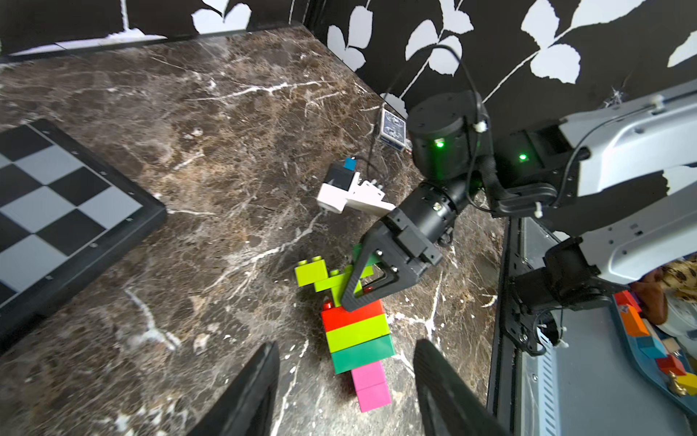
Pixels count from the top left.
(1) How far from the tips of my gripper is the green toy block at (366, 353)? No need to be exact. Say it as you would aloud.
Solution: one hundred seventy-six millimetres
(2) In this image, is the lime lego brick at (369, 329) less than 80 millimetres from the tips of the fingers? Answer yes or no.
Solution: no
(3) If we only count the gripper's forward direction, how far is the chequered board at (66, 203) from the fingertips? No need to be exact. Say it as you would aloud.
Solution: one hundred thirty-two millimetres
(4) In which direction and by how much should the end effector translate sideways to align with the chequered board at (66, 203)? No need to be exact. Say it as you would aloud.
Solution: left: two hundred forty-three millimetres
